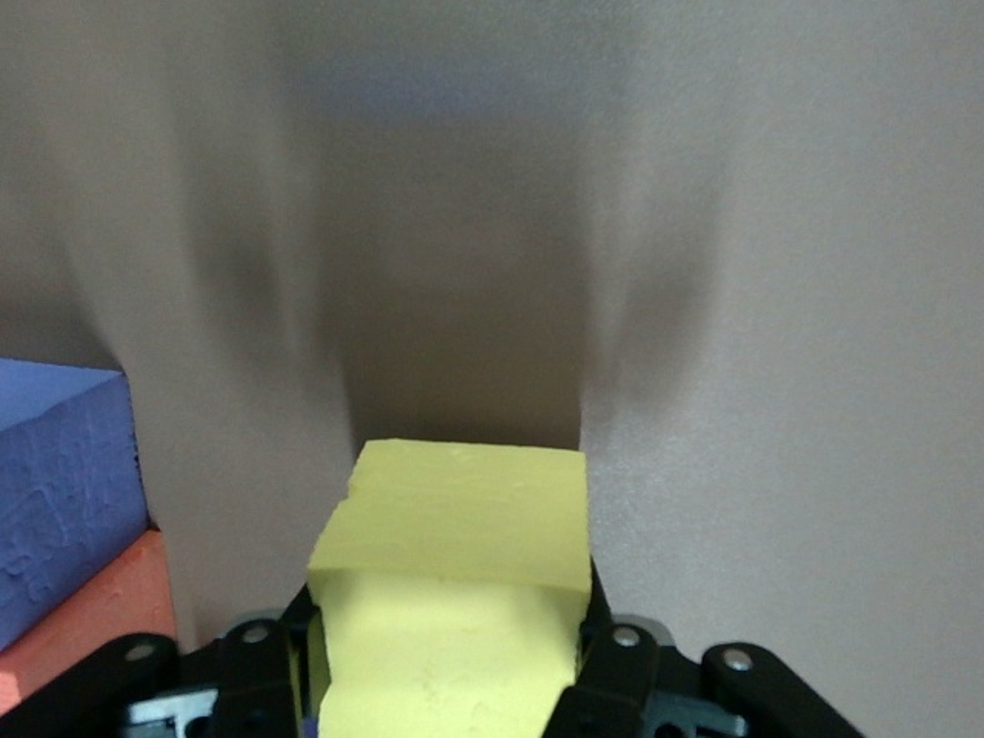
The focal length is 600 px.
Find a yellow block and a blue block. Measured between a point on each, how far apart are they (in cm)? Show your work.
Yellow block: pixel (449, 572), depth ≈ 12.2 cm
Blue block: pixel (73, 506), depth ≈ 17.3 cm
Offset in the image plane ≈ 11.4 cm
Depth offset = 17.3 - 12.2 = 5.1 cm
Total distance = √(offset in the image plane² + depth offset²) = √(11.4² + 5.1²) = 12.5 cm
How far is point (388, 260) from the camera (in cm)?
16.6
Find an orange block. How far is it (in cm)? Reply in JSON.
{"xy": [125, 600], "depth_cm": 19.4}
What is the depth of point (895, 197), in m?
0.15
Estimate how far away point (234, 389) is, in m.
0.19
